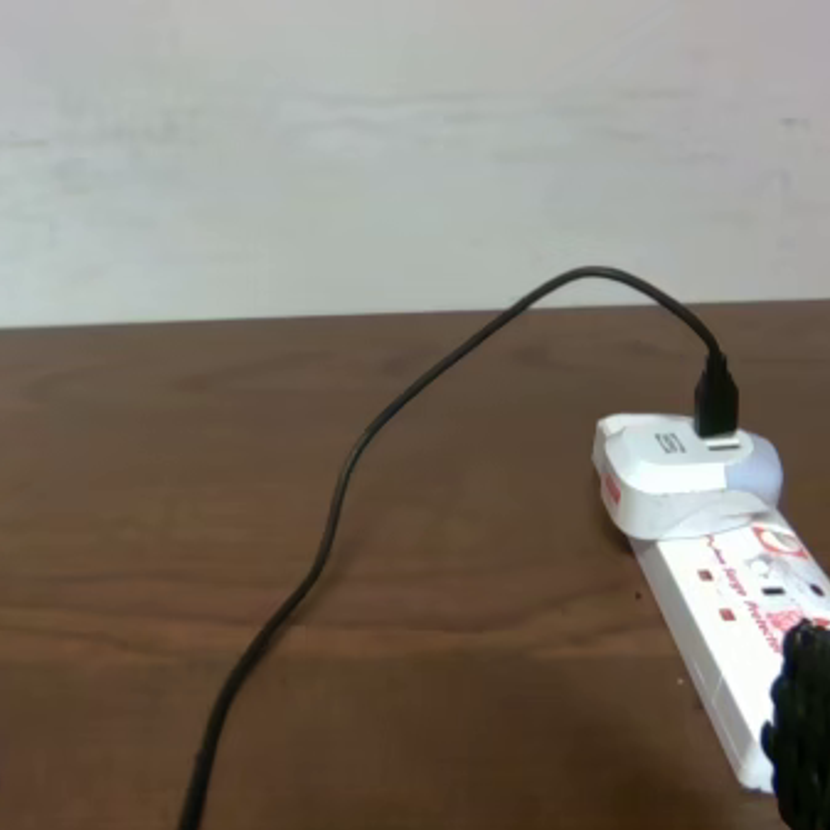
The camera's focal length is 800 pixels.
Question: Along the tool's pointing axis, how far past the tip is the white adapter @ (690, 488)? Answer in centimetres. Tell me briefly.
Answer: Close to 21 cm.

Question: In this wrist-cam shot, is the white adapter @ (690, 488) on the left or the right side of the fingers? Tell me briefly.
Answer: Should be right.

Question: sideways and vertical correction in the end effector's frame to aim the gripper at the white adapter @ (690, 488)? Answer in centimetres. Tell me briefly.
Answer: Move 13 cm right and 8 cm down.

